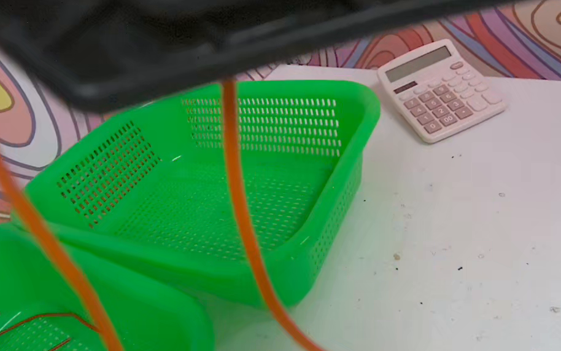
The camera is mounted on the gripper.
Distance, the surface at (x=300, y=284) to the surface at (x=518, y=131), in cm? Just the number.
31.0

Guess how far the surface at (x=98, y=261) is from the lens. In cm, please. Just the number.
37.0

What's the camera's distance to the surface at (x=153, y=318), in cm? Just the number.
33.9

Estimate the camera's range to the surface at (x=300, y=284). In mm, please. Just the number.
358

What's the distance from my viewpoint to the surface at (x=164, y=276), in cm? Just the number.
35.0

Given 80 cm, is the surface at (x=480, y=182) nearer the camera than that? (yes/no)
Yes

